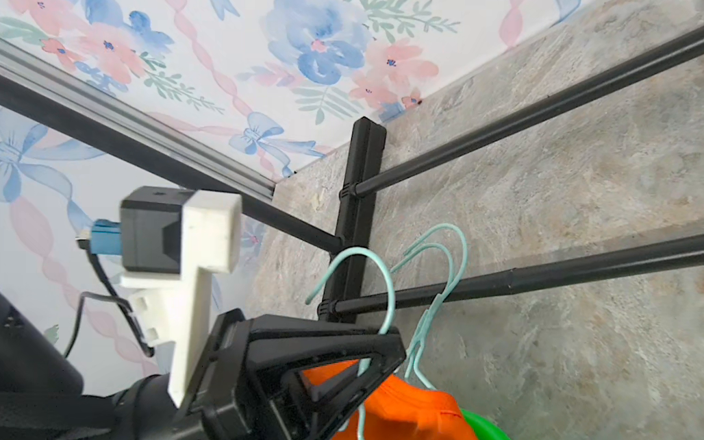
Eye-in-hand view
Operator: depth check: the spot at pixel x=53, y=428 beyond the spot at pixel x=535, y=75? Reply YES or NO.
Robot: NO.
Operator: Compare the depth of the spot at pixel x=596, y=90 and the spot at pixel x=328, y=92. Which is farther?
Robot: spot at pixel x=328, y=92
Operator: The spot at pixel x=349, y=27 or the spot at pixel x=234, y=244, farther from camera?
Robot: spot at pixel x=349, y=27
